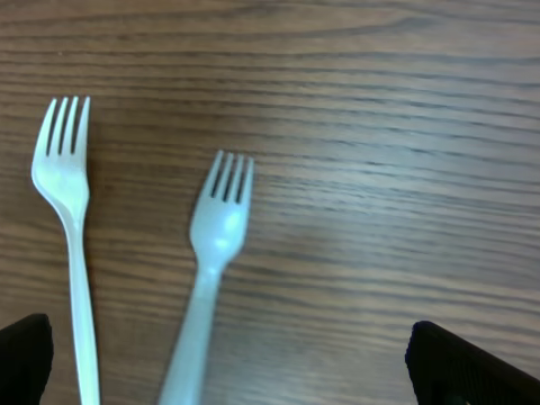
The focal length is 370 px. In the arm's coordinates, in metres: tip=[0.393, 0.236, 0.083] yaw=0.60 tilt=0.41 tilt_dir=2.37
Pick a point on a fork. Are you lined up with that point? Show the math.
Fork: at (219, 223)
Going straight down, the gripper lands at: (245, 261)
Offset right in the image ≈ -0.012 m
Offset up in the image ≈ 0.019 m
Image right, in the arm's axes = (cos(yaw), sin(yaw)) = (cos(0.60), sin(0.60)) = (0.825, 0.565)
Image up, in the arm's axes = (-sin(yaw), cos(yaw)) = (-0.565, 0.825)
Move = offset right × image right + offset up × image up = -0.012 × (0.825, 0.565) + 0.019 × (-0.565, 0.825) = (-0.021, 0.009) m
Goal = tip + move = (0.393, 0.236) + (-0.021, 0.009) = (0.372, 0.245) m
Distance to move = √((-0.021)² + 0.009²) = 0.023 m
Lined up (within 0.02 m)? 0.023 ≥ 0.02, so no
